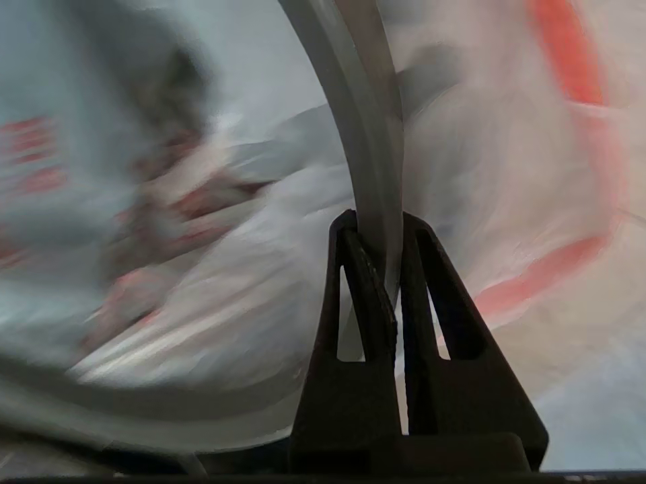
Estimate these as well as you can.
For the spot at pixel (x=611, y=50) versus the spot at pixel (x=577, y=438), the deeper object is the spot at pixel (x=577, y=438).
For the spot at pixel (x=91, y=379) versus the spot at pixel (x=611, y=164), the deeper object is the spot at pixel (x=611, y=164).
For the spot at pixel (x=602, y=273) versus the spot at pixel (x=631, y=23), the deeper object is the spot at pixel (x=602, y=273).
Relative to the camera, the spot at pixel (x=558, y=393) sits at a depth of 545 millimeters.
